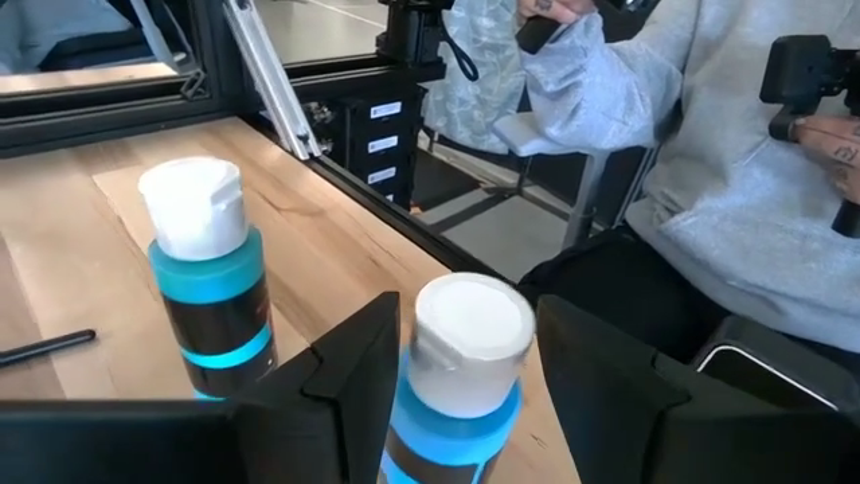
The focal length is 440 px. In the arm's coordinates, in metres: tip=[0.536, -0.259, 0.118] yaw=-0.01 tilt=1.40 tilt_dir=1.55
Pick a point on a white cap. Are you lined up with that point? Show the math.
White cap: at (462, 356)
Spot straight below the gripper: (473, 321)
Gap right in the picture ≈ -0.004 m
Gap up in the picture ≈ -0.019 m
Picture right, in the arm's axes = (cos(yaw), sin(yaw)) = (cos(-0.01), sin(-0.01)) = (1.000, -0.010)
Picture up, in the arm's axes = (-sin(yaw), cos(yaw)) = (0.010, 1.000)
Move = gap right × picture right + gap up × picture up = -0.004 × (1.000, -0.010) + (-0.019) × (0.010, 1.000) = (-0.004, -0.019) m
New position = tip + move = (0.536, -0.259) + (-0.004, -0.019) = (0.532, -0.278) m
Distance to move = √((-0.004)² + (-0.019)²) = 0.019 m
Lined up (within 0.02 m)? 0.019 < 0.02, so yes
